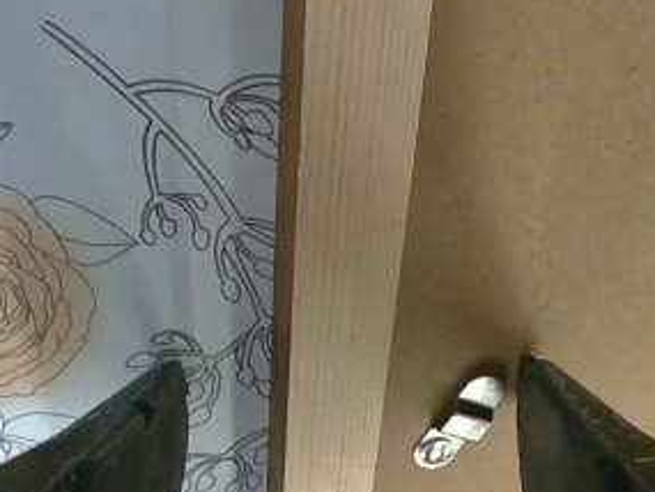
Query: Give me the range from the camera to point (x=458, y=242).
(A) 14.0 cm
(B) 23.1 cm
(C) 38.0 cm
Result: (A)
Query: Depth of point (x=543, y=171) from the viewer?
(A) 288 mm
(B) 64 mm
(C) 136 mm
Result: (C)
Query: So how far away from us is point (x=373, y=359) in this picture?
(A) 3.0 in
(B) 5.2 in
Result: (B)
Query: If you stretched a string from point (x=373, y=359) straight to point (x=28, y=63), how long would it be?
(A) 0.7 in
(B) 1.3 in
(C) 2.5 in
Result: (C)
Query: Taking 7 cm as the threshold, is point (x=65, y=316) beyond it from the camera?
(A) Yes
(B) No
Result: (A)
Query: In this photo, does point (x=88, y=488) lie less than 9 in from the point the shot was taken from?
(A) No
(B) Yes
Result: (B)
